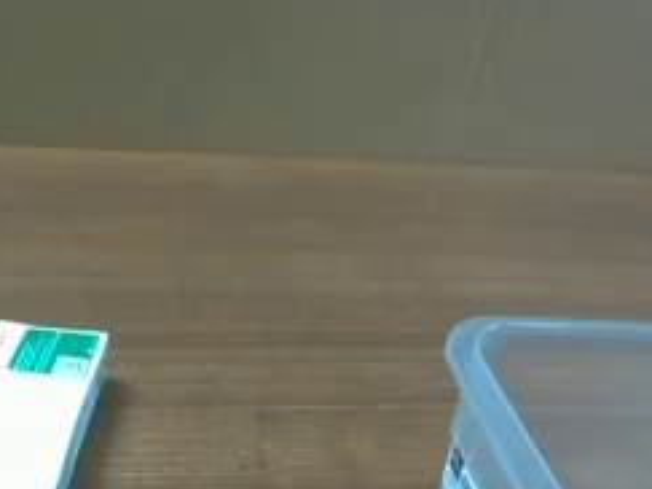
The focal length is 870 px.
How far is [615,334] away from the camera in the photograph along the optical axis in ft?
0.98

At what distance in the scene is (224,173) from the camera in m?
0.60

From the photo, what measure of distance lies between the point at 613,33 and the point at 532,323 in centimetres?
41.2

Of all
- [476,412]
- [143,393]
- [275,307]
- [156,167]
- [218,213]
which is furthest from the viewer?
[156,167]

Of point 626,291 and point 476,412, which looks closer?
point 476,412

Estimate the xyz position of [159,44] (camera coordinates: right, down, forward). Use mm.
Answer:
(-111, -134, 575)

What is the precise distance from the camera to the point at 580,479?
0.33 meters

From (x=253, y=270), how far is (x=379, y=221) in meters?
0.11

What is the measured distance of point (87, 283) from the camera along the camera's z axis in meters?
0.45

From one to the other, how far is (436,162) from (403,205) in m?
0.08

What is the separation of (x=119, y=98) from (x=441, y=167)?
239 mm

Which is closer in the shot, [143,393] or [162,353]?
[143,393]

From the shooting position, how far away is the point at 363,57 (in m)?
0.62

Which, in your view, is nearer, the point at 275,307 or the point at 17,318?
the point at 17,318

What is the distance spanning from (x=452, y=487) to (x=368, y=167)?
0.38m

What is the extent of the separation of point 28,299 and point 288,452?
158 mm

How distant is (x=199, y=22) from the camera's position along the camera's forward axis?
57.5cm

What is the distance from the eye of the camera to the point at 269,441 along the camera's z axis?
0.37 metres

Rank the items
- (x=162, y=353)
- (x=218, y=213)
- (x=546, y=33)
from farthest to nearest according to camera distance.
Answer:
(x=546, y=33) > (x=218, y=213) > (x=162, y=353)

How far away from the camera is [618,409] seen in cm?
31.6

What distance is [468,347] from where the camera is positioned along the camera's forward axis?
0.909 ft

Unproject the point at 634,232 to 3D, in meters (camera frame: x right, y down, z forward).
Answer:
(0.193, -0.008, 0.620)

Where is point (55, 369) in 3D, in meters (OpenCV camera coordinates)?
(-0.110, 0.051, 0.344)
